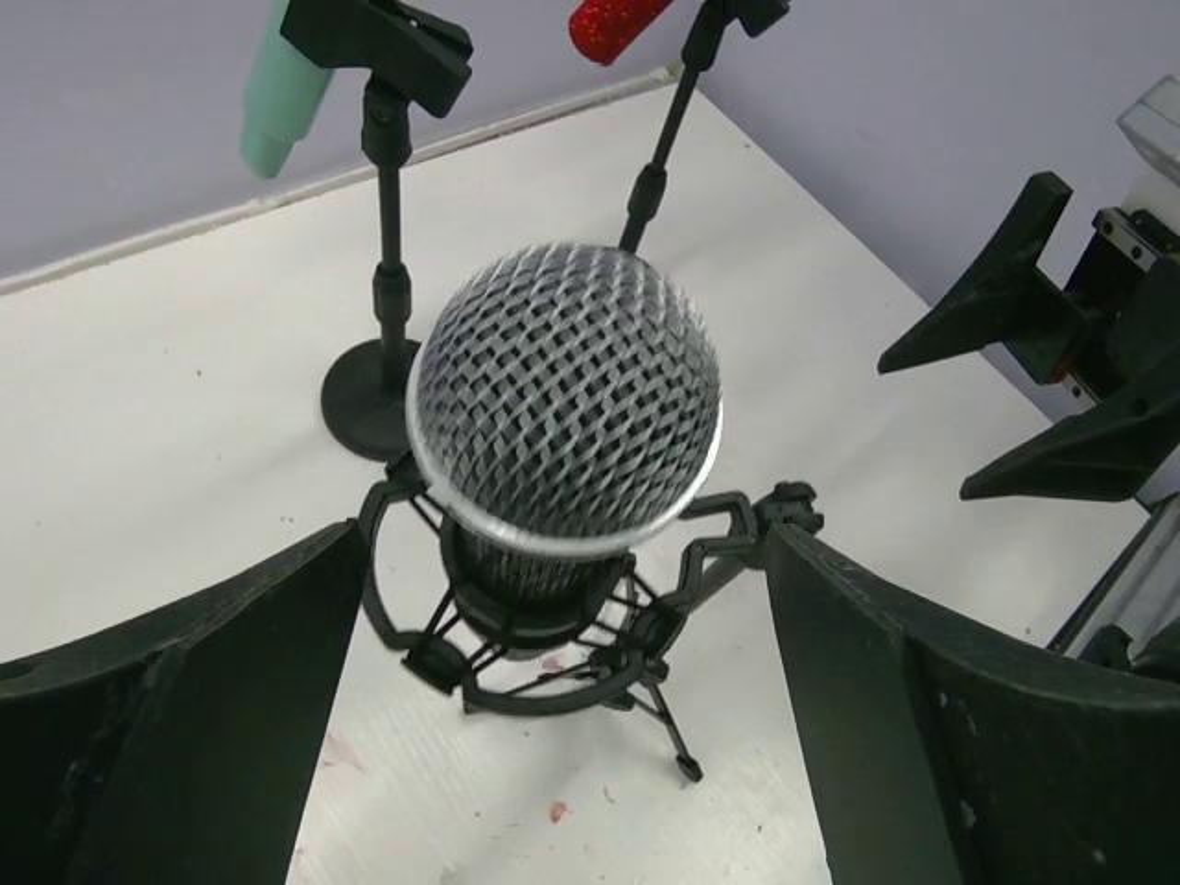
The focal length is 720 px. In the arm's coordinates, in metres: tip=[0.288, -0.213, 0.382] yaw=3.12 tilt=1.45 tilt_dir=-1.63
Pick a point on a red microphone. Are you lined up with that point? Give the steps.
Red microphone: at (603, 28)
Going straight down, the gripper lands at: (453, 787)
Offset right in the image ≈ 0.037 m
Offset up in the image ≈ 0.410 m
Image right, in the arm's axes = (cos(yaw), sin(yaw)) = (cos(3.12), sin(3.12)) = (-1.000, 0.022)
Image up, in the arm's axes = (-sin(yaw), cos(yaw)) = (-0.022, -1.000)
Move = offset right * image right + offset up * image up = 0.037 * (-1.000, 0.022) + 0.410 * (-0.022, -1.000) = (-0.046, -0.409) m
New position = tip + move = (0.288, -0.213) + (-0.046, -0.409) = (0.242, -0.622) m
Distance to move = sqrt((-0.046)^2 + (-0.409)^2) = 0.412 m
Lined up (within 0.02 m)? 0.412 >= 0.02, so no
